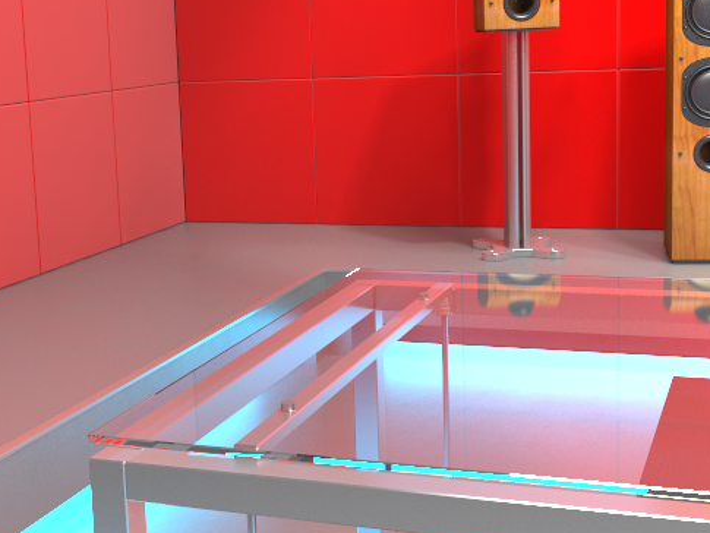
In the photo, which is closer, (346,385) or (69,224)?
(346,385)

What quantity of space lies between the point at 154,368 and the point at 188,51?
6.92 feet

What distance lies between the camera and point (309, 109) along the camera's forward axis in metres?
4.42

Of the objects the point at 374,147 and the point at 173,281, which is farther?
the point at 374,147

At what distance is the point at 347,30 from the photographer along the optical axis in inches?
170

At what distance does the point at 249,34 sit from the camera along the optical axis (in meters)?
4.43

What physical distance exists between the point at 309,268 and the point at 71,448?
144 centimetres

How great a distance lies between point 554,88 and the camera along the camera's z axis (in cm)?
416

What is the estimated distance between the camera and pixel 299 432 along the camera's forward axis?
30.9 inches

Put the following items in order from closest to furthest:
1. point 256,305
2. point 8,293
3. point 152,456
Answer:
point 152,456 → point 256,305 → point 8,293

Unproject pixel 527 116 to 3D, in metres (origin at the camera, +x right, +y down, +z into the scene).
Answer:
(0.48, -0.42, 3.71)

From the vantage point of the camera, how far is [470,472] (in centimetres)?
72

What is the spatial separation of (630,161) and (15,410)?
7.81ft

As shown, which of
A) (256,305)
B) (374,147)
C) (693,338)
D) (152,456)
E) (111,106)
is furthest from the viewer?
(374,147)

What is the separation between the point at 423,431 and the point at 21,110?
3.01 meters

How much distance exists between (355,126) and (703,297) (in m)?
3.30

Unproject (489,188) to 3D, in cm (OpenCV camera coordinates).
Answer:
(43, -26, 428)

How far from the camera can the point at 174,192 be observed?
455 cm

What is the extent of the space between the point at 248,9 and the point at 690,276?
1.81 meters

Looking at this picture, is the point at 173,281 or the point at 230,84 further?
the point at 230,84

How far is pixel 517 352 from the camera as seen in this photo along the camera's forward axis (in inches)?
37.9

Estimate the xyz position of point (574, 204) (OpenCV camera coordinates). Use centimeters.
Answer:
(69, -20, 421)

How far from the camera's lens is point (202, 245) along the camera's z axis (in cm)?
413
